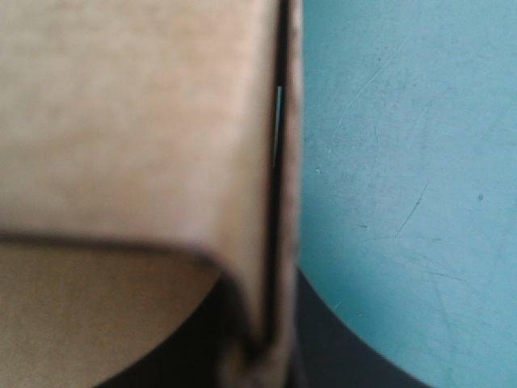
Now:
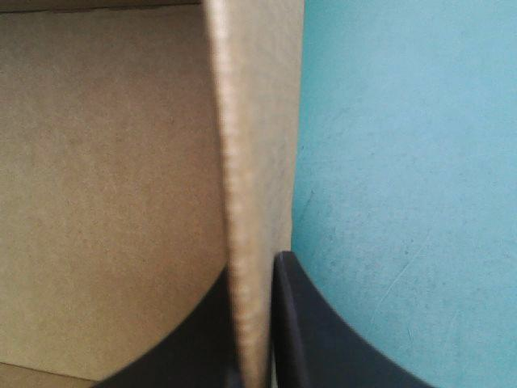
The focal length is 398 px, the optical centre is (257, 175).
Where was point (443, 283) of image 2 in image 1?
[414, 84]
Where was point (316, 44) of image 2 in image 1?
out of view
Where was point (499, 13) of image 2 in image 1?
out of view
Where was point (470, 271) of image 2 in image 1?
[442, 71]
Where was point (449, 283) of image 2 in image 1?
[420, 84]
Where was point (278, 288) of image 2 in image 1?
on the gripper
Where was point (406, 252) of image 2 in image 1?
[379, 59]
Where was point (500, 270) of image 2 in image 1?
[473, 69]
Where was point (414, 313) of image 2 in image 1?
[381, 113]
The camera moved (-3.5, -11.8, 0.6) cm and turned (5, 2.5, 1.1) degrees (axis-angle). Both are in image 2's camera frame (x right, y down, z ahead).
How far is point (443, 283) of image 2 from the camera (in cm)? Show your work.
Same point in image 1: (414, 84)
Lens distortion: small
Corrected for the turn = (414, 84) rotated by (-5, -2.5, -1.1) degrees = (391, 118)
Parallax in y = 118 - 283 = -165 px
Pixels from centre = 118 - 175 = -57 px
Depth = (focal length × move down - pixels from centre × move ahead) / parallax = (398 × (-11.8) - (-57) × 0.6) / (-165) = (-4696.4 - (-34.2)) / (-165) = -4662.2 / (-165) = 28.3 cm
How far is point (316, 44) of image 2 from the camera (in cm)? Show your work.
Same point in image 1: out of view, so can't triangulate
Estimated depth ≈ 36.8 cm
